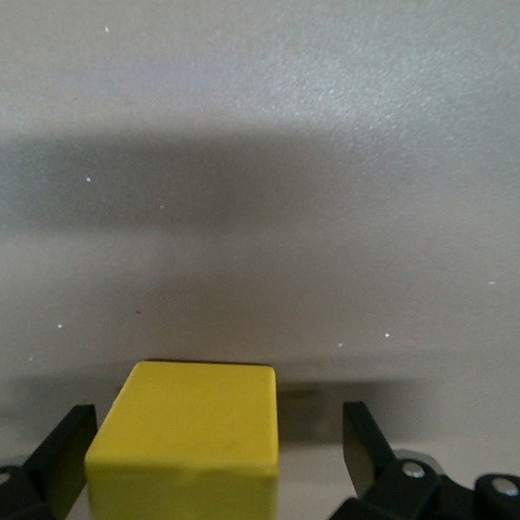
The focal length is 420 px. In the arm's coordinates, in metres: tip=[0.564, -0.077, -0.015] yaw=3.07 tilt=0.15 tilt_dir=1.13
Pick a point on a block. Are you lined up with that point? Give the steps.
Block: at (186, 434)
Where the gripper would land: (220, 414)
Gap right in the picture: about -0.005 m
Gap up in the picture: about 0.022 m (measured in the arm's xy plane; from this camera angle, the point appears below the landing spot)
Picture right, in the arm's axes = (cos(yaw), sin(yaw)) = (cos(3.07), sin(3.07)) = (-0.997, 0.072)
Picture up, in the arm's axes = (-sin(yaw), cos(yaw)) = (-0.072, -0.997)
Move = gap right * picture right + gap up * picture up = -0.005 * (-0.997, 0.072) + 0.022 * (-0.072, -0.997) = (0.003, -0.022) m
Goal = tip + move = (0.564, -0.077) + (0.003, -0.022) = (0.567, -0.099) m
Distance to move = sqrt(0.003^2 + (-0.022)^2) = 0.022 m
Lined up (within 0.02 m)? 0.022 >= 0.02, so no
